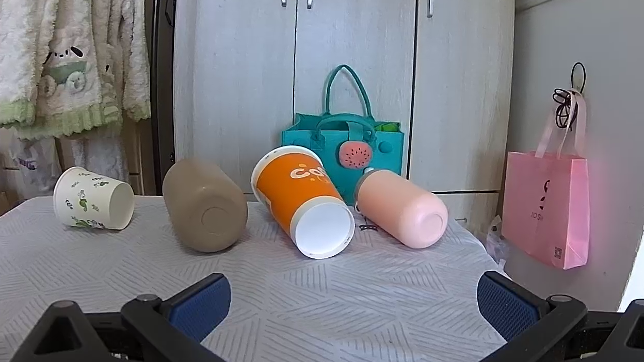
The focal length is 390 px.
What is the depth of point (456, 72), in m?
1.13
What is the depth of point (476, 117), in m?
1.18
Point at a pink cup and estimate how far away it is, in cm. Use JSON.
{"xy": [402, 208], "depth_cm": 38.0}
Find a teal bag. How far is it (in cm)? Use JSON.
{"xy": [343, 145], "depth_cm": 90.0}
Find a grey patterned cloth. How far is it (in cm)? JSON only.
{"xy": [348, 284], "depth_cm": 31.6}
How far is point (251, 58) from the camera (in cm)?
101.3
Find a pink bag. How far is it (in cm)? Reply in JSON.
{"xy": [547, 212], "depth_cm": 87.1}
